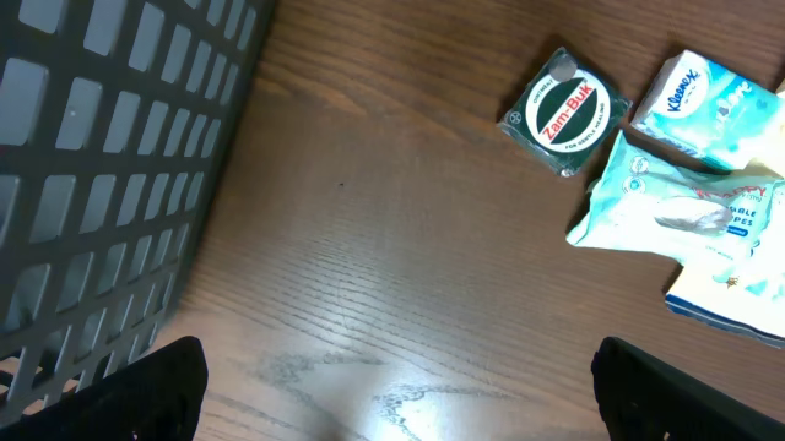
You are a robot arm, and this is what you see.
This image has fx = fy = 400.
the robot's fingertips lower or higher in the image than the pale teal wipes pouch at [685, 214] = Lower.
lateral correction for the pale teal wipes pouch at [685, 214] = Right.
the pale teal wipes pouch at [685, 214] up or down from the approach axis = Down.
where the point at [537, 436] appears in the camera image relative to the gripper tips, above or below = Below.
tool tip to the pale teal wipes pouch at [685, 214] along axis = 16.2 centimeters.
